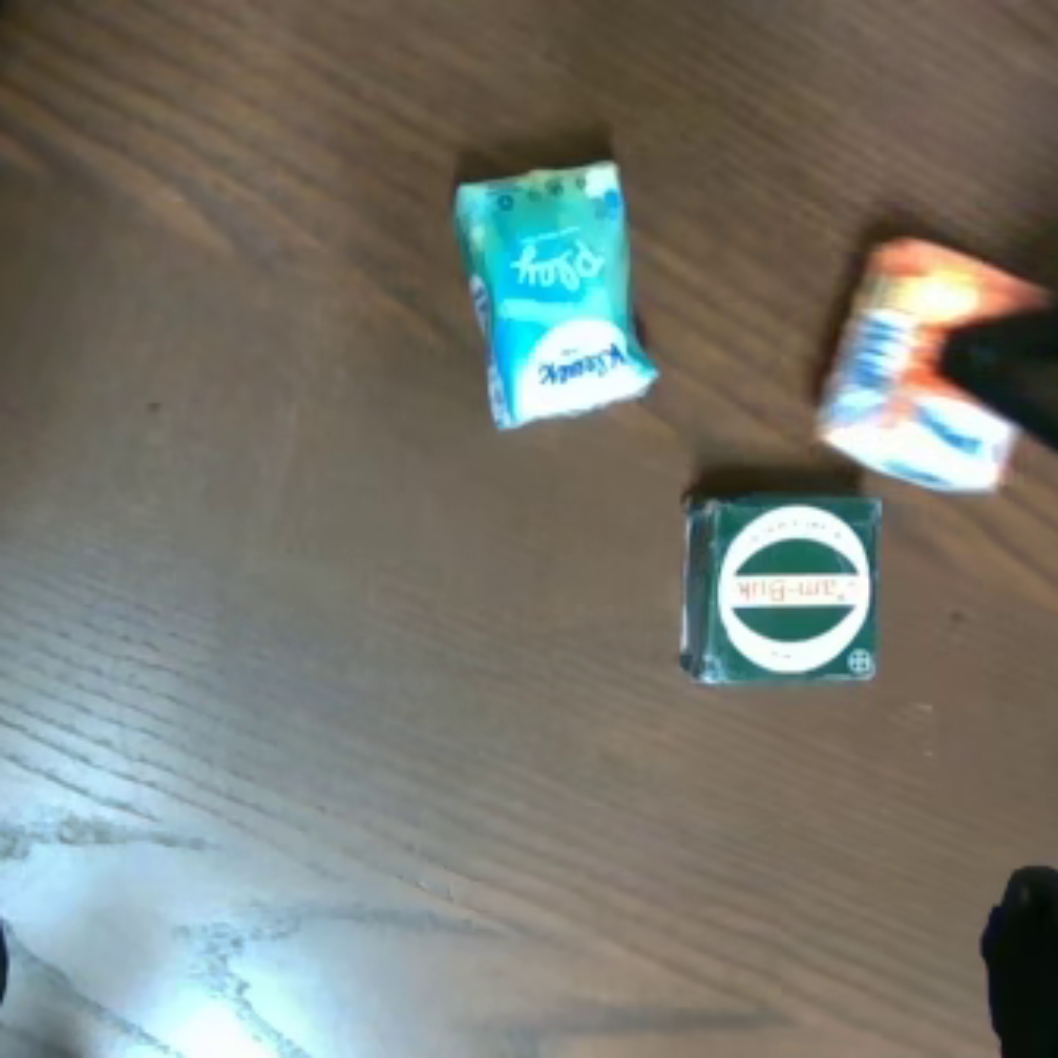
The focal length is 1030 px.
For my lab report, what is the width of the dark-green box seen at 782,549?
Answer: Probably around 6.6 cm.
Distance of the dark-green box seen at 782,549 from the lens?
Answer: About 34.1 cm from the camera.
